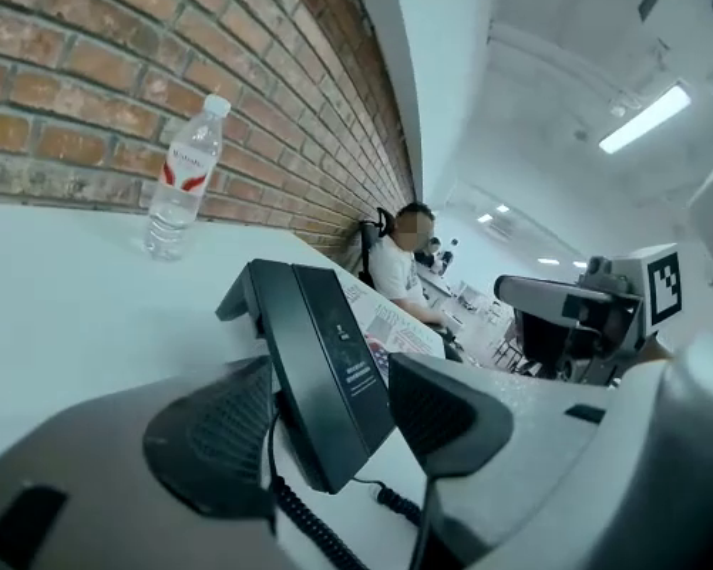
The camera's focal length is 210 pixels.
how far away is the spot at x=414, y=73 from the camera in this shot
(a) 49.4 cm (b) 80.3 cm
(a) 49.4 cm

From the camera's point of view, is the spot at x=397, y=131 more than 180 cm away?
(a) Yes (b) No
(b) No

Which of the two, the spot at x=518, y=167 or the spot at x=288, y=128, is further from the camera?
(a) the spot at x=288, y=128 (b) the spot at x=518, y=167
(b) the spot at x=518, y=167

Is the separation between the spot at x=394, y=185 and the camera under 80 cm?
(a) No (b) Yes
(a) No

Depth reading at the spot at x=318, y=145?
(a) 27.0 cm (b) 57.0 cm
(b) 57.0 cm

I need to know if the spot at x=511, y=265 is closer than 620 cm to the camera.
(a) No (b) Yes
(b) Yes

If you measured straight from the spot at x=288, y=128 to the spot at x=397, y=131 with a ruler, what would you get?
(a) 146.1 cm (b) 81.0 cm
(b) 81.0 cm

How far is the spot at x=511, y=265 away from the spot at x=394, y=185?
(a) 300.2 cm (b) 438.2 cm (c) 205.6 cm
(b) 438.2 cm

